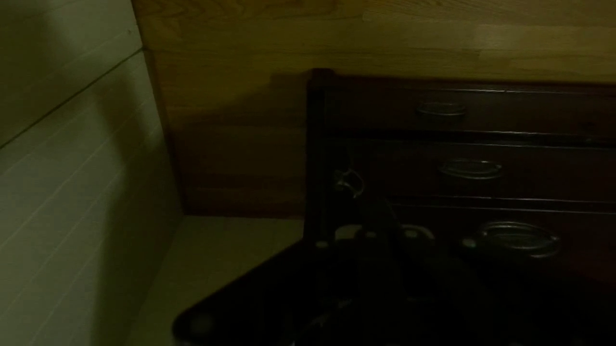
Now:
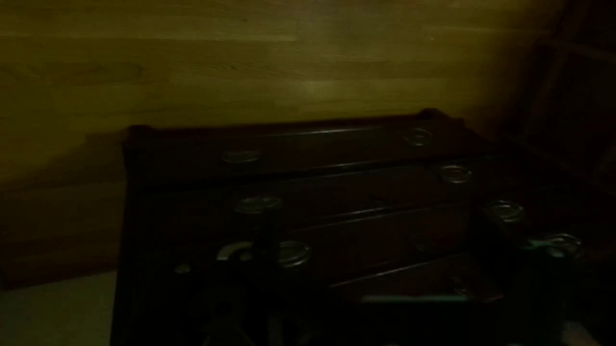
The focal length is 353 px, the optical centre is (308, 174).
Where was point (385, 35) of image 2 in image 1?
out of view
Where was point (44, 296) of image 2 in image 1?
[214, 227]
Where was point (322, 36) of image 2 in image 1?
out of view
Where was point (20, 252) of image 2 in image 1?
[201, 182]
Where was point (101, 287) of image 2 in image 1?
[259, 230]
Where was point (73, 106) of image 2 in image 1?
[265, 42]
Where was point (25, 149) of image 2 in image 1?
[219, 83]
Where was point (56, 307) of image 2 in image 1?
[222, 239]
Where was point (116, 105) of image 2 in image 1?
[305, 44]
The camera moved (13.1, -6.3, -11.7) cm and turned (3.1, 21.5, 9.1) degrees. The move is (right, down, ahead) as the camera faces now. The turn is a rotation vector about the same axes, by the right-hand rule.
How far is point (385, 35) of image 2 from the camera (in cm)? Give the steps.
Same point in image 1: out of view, so can't triangulate
Depth: about 109.1 cm
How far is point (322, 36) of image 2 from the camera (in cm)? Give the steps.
Same point in image 1: out of view, so can't triangulate
Depth: about 102.4 cm
